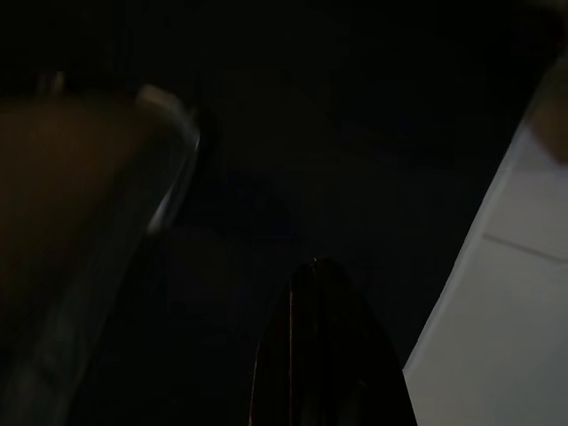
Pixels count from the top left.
Q: How far is pixel 381,271 from where the picture was taken (millimeters)?
A: Roughly 678 millimetres.
Q: What distance is pixel 475,192 from the camera at (millimeters)?
A: Looks like 661 millimetres.
Q: How much is the distance from pixel 521,143 to pixel 381,271 (millimeters)?
A: Somewhere around 344 millimetres.
Q: Find the distance between pixel 489,195 and the camera. (in millimeters)
A: I'd estimate 671 millimetres.
Q: distance from camera to pixel 521,143 (millimeters)?
A: Somewhere near 654 millimetres.
Q: Distance between pixel 516,125 and pixel 447,341 please
(in millimeters)
A: Just about 426 millimetres.
Q: Taking depth into account, what's the distance between pixel 475,192 and pixel 439,272 (millimeters)?
A: Around 166 millimetres.
